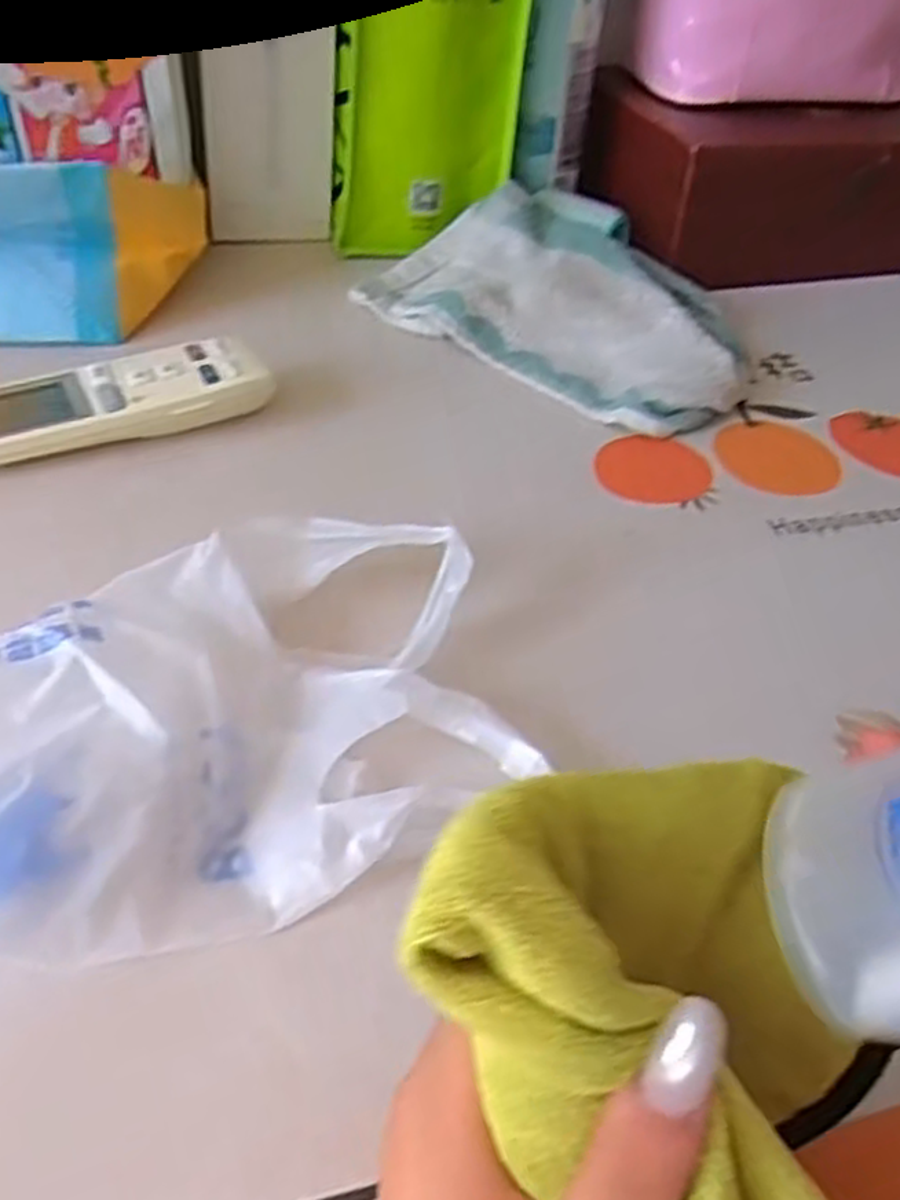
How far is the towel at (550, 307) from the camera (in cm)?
58.5
